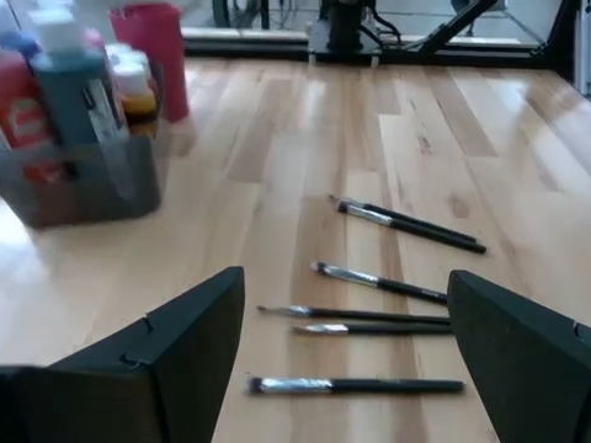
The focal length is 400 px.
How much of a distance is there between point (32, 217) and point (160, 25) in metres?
0.245

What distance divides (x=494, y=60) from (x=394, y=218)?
49.2 centimetres

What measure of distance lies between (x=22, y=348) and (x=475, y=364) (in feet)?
0.957

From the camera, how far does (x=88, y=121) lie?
31.1cm

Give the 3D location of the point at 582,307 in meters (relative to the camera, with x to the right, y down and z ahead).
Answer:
(0.216, 0.064, 0.287)

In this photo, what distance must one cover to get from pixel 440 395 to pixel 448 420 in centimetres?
1.5

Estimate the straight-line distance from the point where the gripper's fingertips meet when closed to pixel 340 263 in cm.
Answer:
22.0

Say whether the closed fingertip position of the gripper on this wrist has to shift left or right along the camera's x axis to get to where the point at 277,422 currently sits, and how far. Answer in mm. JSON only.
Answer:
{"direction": "left", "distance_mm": 25}

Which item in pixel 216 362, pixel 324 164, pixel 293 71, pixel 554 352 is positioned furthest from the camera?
pixel 293 71

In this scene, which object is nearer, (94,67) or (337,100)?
(94,67)

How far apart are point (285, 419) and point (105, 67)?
28.4 centimetres

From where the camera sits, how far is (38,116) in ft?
1.023

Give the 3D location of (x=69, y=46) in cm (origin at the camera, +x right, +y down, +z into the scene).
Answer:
(-16.1, -12.6, 29.0)

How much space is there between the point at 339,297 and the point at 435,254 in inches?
3.79

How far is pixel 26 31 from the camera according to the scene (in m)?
0.339

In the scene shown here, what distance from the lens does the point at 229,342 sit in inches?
3.66

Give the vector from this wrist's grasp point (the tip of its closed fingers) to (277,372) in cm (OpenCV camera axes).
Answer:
(-2.6, 7.6, 14.5)

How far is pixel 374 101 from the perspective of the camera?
57.4 cm

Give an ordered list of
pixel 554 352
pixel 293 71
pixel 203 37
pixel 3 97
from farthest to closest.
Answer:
pixel 203 37 → pixel 293 71 → pixel 3 97 → pixel 554 352

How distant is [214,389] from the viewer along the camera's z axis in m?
0.085

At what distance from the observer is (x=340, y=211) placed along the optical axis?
378 mm

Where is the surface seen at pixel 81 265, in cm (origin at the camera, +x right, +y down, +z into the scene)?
(-17.3, 3.6, 32.9)

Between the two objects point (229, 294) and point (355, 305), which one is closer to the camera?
point (229, 294)

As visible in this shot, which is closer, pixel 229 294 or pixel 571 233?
pixel 229 294

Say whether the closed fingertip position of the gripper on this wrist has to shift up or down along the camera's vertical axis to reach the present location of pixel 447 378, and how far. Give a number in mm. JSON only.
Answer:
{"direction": "down", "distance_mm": 80}

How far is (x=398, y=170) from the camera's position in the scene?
0.433 meters

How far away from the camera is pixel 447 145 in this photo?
0.473 metres
